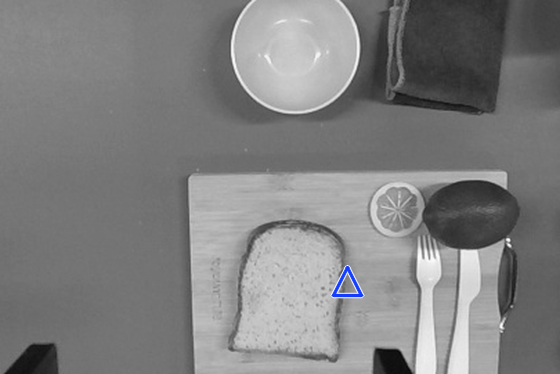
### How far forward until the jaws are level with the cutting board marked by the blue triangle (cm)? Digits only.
39.1

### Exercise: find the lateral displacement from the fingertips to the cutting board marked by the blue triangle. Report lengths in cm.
right by 11.2

